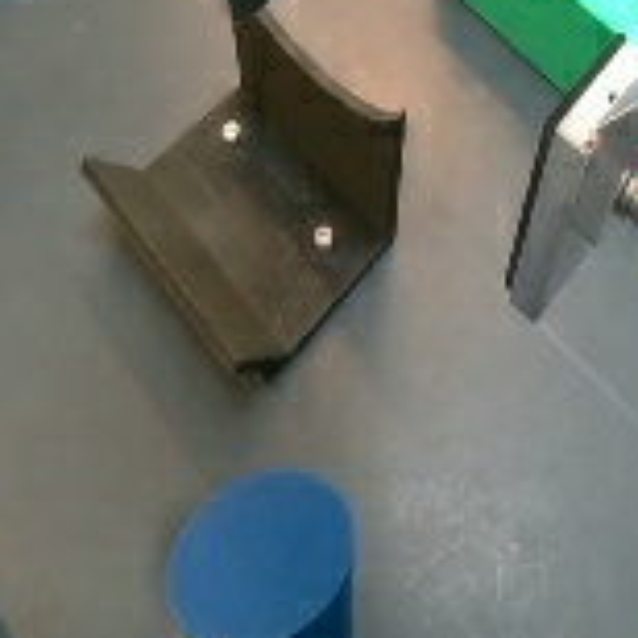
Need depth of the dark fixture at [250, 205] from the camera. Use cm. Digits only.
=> 34.5
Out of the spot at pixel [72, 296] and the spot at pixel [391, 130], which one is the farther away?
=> spot at pixel [72, 296]
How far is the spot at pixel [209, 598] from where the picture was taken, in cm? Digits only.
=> 18.2
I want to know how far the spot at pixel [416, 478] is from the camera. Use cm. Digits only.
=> 29.5
